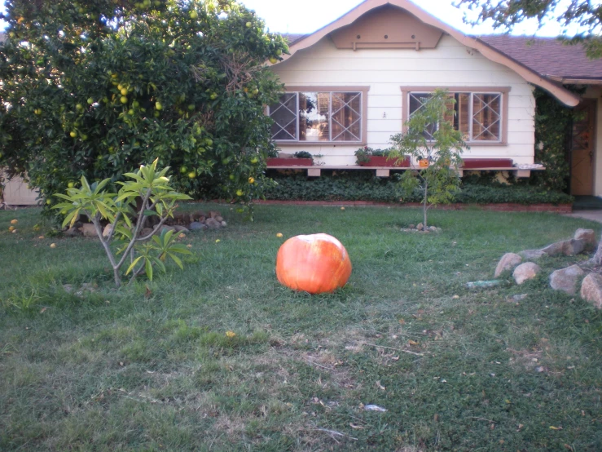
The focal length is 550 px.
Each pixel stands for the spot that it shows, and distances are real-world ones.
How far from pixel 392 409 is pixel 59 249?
5511 millimetres

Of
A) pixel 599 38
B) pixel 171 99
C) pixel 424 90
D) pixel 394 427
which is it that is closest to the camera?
pixel 394 427

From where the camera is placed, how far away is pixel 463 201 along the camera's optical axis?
12312 mm

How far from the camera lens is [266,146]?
27.4 ft

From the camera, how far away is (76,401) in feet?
10.4

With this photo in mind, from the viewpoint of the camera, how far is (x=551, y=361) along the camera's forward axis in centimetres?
368

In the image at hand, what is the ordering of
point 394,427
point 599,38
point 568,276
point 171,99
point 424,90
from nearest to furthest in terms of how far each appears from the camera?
point 394,427 < point 568,276 < point 599,38 < point 171,99 < point 424,90

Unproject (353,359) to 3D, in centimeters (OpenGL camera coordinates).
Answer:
(36, -91, -375)

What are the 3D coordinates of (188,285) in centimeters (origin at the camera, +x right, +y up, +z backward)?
(-107, -57, -522)

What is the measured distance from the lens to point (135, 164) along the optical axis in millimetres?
7734

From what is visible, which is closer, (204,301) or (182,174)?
(204,301)

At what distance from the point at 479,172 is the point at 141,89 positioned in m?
8.34

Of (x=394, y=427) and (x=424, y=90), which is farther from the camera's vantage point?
(x=424, y=90)

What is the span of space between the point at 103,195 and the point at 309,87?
338 inches

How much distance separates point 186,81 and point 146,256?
3.33 metres

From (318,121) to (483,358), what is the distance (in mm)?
9605

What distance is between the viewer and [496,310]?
4.56m

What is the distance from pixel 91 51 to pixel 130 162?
1.52 metres

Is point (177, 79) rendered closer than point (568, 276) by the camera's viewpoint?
No

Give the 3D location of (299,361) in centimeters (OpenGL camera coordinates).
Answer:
(-1, -91, -369)

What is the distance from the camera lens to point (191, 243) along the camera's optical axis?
748 cm

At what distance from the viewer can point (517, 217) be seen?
34.8 feet

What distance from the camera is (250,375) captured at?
3.50 metres
